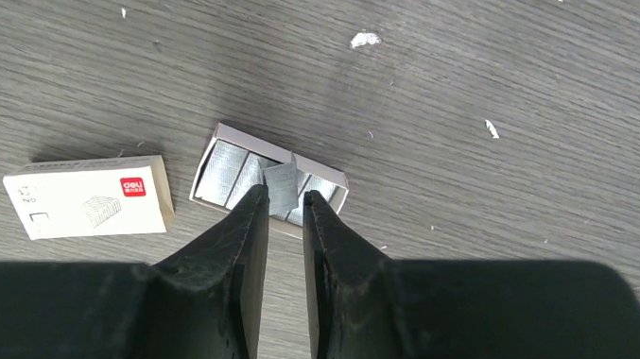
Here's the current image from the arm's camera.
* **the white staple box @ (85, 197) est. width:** 3.0cm
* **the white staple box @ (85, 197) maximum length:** 5.7cm
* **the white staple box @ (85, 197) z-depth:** 15.3cm
